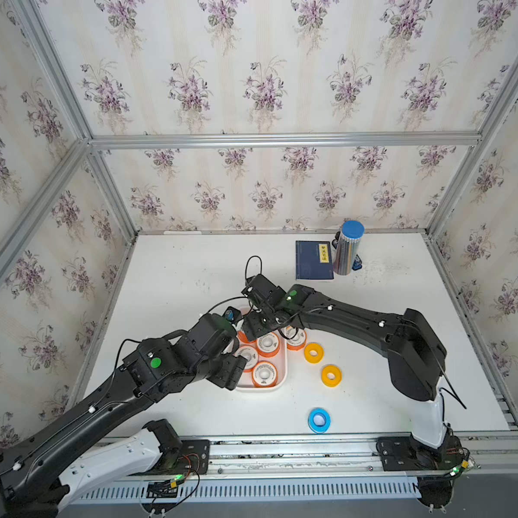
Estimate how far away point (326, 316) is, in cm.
57.5
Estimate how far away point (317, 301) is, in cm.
60.8
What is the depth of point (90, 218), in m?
1.009
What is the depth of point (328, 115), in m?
0.944
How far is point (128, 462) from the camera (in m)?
0.567
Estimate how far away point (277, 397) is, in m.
0.838
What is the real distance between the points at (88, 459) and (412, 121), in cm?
113.8
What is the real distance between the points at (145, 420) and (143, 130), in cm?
80.2
